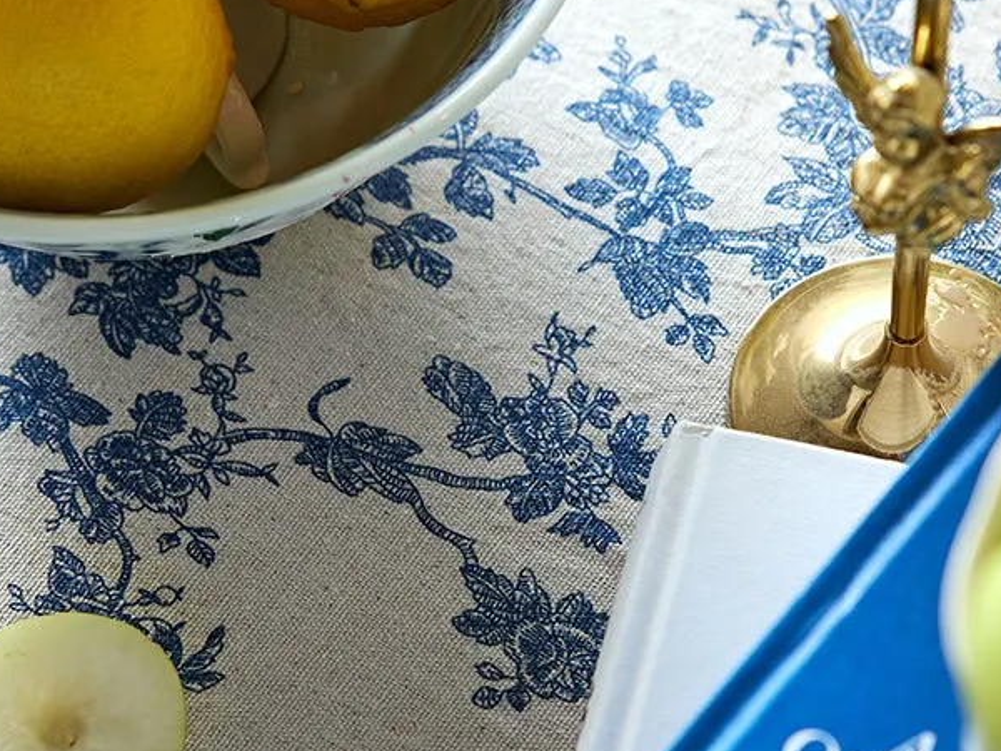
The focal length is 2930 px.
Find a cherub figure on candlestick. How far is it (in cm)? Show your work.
Pixel: (921, 147)
Edges: (828, 17), (986, 214)
Apparent span = √((986 − 828)² + (214 − 17)²) = 253 px
True span ≈ 5.4 cm
Distance from the camera = focal length × true span ÷ apparent span = 2930 × 5.4 ÷ 253 = 62.5 cm
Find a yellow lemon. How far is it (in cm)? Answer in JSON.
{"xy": [34, 39], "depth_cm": 65.6}
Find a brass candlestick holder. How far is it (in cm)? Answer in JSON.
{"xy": [916, 162], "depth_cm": 62.1}
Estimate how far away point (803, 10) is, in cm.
82.1
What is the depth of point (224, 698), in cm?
71.8
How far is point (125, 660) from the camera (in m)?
0.70
